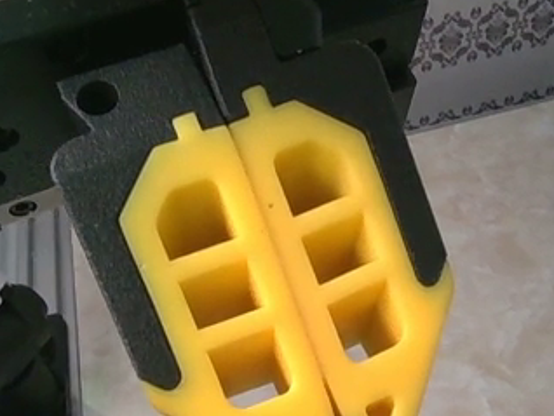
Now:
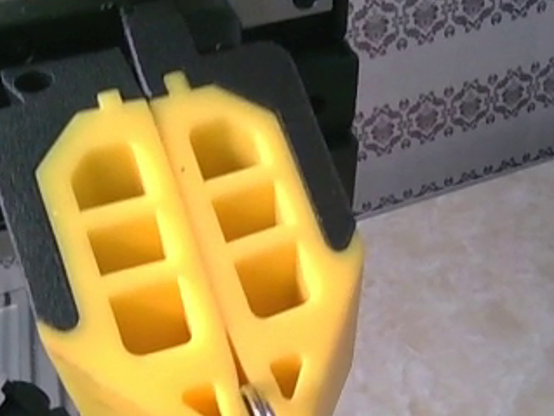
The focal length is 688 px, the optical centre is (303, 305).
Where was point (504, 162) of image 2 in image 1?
[526, 94]
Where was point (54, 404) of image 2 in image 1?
[51, 311]
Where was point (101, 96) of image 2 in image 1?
moved
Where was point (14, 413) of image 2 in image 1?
[9, 317]
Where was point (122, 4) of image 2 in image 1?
moved
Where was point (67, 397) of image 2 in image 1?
[66, 307]
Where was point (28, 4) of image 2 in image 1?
moved
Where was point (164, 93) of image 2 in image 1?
moved
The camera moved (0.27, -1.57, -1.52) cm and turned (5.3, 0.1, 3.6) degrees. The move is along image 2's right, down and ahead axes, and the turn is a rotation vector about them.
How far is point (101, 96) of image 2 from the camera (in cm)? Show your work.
Match in image 1: it moved, so can't triangulate
Depth by eye ≈ 11.0 cm
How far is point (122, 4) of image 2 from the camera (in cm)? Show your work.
Match in image 1: it moved, so can't triangulate
Depth by eye ≈ 11.9 cm
